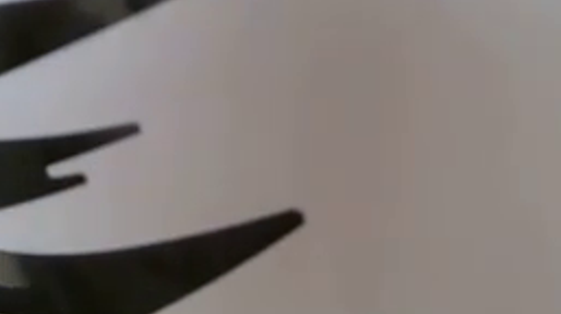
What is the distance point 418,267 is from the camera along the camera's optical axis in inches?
2.50

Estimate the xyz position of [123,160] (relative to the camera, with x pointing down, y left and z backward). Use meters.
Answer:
(0.000, 0.013, -0.057)

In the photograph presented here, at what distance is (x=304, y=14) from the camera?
0.172 feet

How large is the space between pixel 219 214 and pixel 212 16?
0.016m

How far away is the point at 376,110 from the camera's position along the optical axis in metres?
0.056

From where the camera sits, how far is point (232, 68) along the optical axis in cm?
5.4

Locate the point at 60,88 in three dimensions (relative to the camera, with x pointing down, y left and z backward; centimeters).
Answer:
(-0.5, 1.7, -5.6)

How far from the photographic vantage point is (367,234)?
0.200 feet

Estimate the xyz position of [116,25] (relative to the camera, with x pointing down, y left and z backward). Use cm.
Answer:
(-1.0, 1.2, -5.3)

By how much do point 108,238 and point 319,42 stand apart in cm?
2.4

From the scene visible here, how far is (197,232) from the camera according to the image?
0.196ft

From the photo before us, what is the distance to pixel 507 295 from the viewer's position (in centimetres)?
6.8

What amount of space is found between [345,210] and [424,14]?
17mm

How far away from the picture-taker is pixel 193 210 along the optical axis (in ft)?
0.193

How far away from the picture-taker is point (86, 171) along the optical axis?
58 mm
